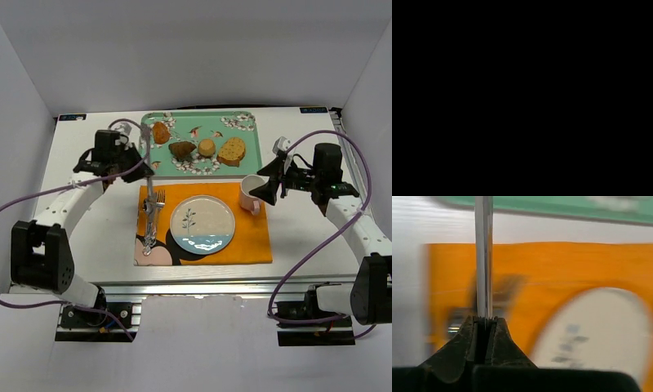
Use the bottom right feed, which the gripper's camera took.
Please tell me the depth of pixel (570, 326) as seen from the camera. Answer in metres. About 0.326 metres from the camera.
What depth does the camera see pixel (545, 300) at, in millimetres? 300 millimetres or so.
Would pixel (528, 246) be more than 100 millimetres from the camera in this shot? Yes
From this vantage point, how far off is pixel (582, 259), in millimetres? About 311 millimetres from the camera.
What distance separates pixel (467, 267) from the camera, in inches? The camera is 9.6 inches from pixel (467, 267).
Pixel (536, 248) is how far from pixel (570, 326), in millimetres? 108 millimetres or so.
